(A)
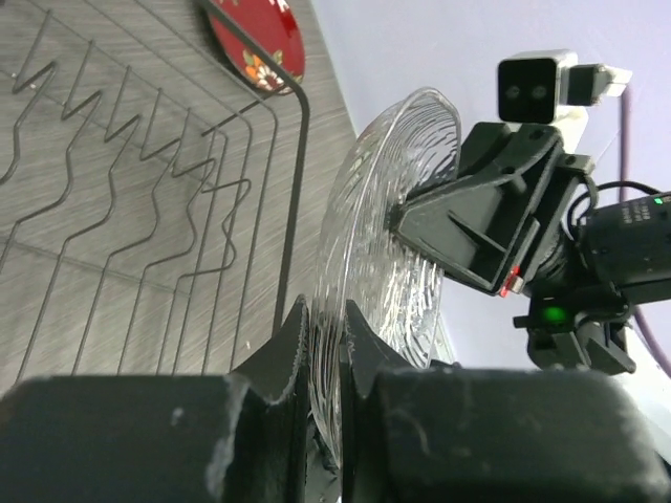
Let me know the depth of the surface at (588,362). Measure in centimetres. 30.8 cm
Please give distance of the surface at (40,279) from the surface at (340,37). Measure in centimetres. 59.9 cm
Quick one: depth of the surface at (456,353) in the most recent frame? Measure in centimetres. 82.4 cm
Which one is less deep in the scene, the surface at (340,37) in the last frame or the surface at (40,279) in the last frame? the surface at (40,279) in the last frame
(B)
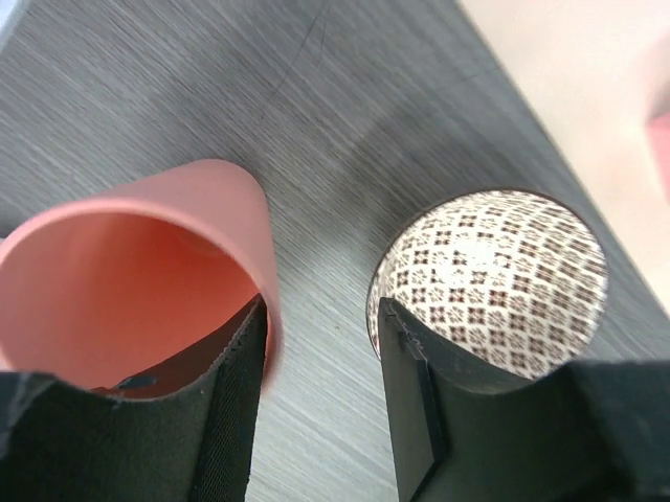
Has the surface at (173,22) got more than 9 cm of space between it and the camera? yes
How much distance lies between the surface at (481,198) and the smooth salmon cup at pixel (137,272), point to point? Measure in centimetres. 16.0 cm
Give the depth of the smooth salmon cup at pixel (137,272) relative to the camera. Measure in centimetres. 18.9 cm
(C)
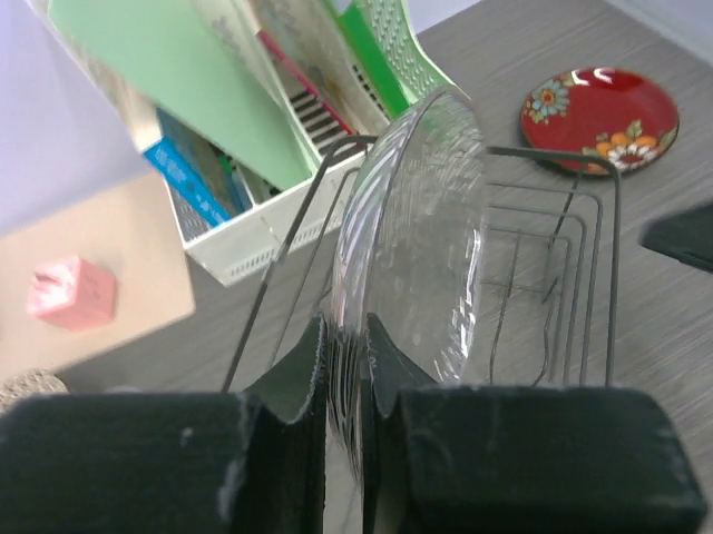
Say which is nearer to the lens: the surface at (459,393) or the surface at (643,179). the surface at (459,393)
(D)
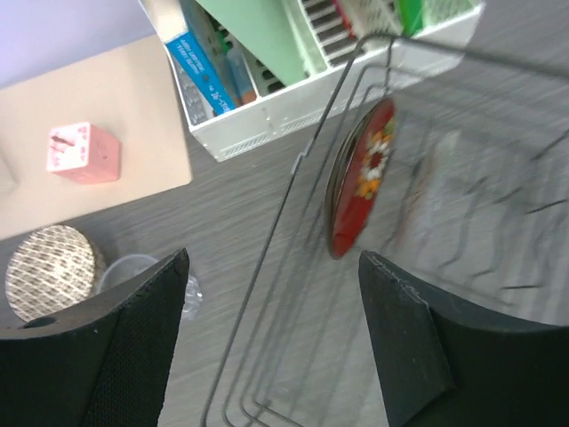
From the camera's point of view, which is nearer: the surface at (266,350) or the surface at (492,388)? the surface at (492,388)
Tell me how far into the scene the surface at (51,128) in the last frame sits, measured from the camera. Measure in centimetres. 51.0 cm
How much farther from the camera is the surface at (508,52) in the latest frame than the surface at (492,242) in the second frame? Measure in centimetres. 18.4 cm
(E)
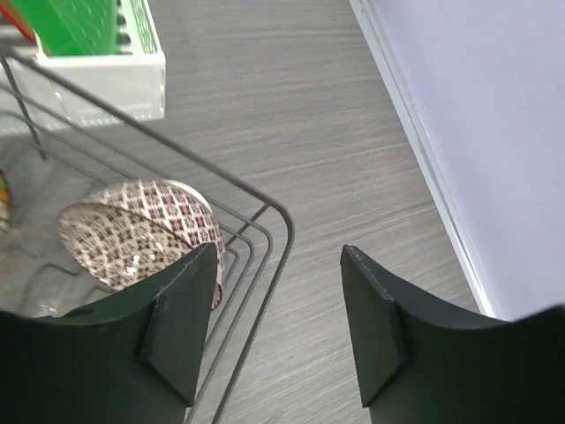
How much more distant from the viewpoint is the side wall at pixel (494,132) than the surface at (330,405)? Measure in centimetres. 11.1 cm
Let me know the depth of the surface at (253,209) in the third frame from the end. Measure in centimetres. 43.8 cm
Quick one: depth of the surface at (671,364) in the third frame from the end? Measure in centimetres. 36.4 cm
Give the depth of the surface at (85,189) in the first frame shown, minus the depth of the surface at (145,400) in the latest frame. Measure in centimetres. 24.1 cm
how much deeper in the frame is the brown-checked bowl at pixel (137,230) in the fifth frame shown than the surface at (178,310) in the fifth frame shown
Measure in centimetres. 17.8 cm
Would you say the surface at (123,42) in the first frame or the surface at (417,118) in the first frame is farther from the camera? the surface at (123,42) in the first frame
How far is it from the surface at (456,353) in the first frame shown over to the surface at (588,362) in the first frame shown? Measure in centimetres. 53.2 cm
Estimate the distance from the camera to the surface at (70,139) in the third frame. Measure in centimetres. 55.2 cm
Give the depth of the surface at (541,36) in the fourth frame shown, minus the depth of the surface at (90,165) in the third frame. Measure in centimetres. -17.2 cm
